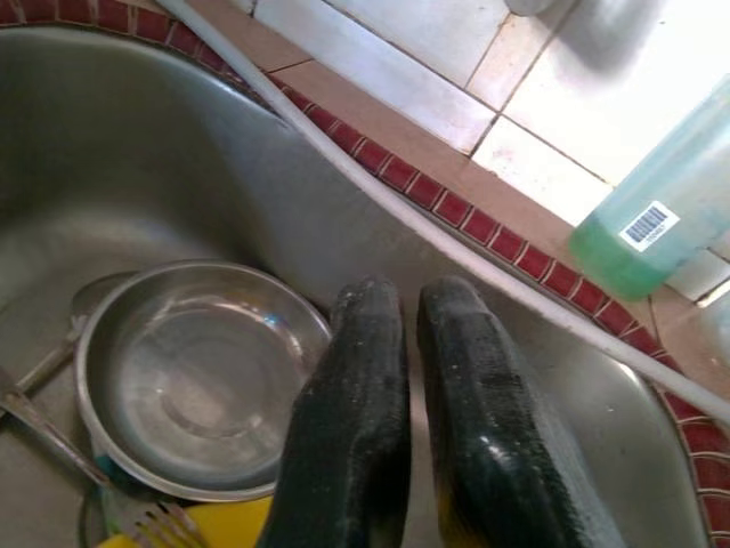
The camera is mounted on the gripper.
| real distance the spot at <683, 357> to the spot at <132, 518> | 315 mm. |
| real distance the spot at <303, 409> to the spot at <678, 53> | 314 mm. |
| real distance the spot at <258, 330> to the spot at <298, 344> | 31 mm. |
